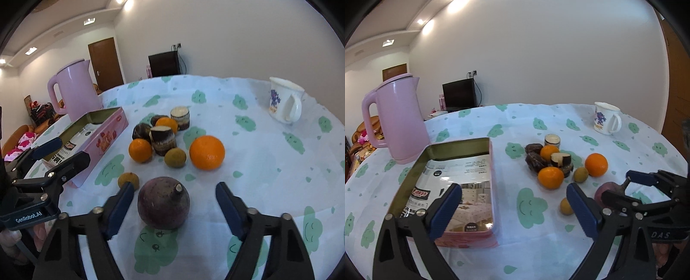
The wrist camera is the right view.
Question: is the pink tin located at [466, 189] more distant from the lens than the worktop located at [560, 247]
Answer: yes

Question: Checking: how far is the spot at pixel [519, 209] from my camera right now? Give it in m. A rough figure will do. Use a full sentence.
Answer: The spot at pixel [519, 209] sits 0.17 m from the camera.

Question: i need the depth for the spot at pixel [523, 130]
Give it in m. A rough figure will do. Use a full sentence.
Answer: The camera sees the spot at pixel [523, 130] at a depth of 0.40 m.

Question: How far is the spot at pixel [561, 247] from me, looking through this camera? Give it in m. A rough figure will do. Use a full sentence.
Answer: The depth of the spot at pixel [561, 247] is 0.11 m.

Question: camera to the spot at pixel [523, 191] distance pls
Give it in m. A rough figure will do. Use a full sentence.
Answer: The depth of the spot at pixel [523, 191] is 0.20 m.

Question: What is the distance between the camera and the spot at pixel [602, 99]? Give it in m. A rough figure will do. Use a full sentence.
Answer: Relative to the camera, the spot at pixel [602, 99] sits at a depth of 1.05 m.

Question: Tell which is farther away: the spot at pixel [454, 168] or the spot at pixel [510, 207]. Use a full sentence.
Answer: Given the spot at pixel [454, 168] and the spot at pixel [510, 207], the farther one from the lens is the spot at pixel [454, 168].

